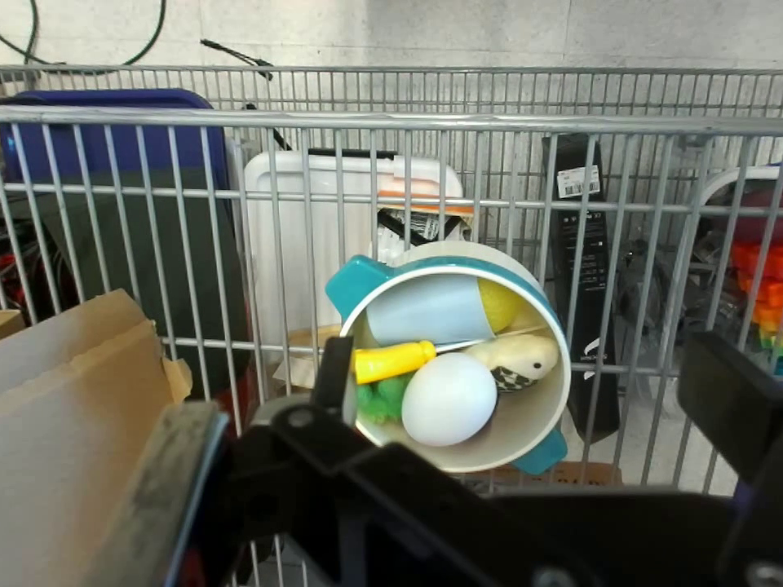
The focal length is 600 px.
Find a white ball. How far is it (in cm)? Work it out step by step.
Pixel: (451, 390)
Endpoints: (407, 432), (488, 369)
Apparent size = sqrt((488 - 407)^2 + (432 - 369)^2) = 103 px
True size: about 5.4 cm
Depth = focal length * true size / apparent size = 600 * 5.4 / 103 = 31.5 cm
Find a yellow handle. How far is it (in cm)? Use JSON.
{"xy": [390, 361], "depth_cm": 31.1}
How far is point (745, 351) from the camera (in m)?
0.785
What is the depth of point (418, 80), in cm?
97.6
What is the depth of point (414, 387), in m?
0.307
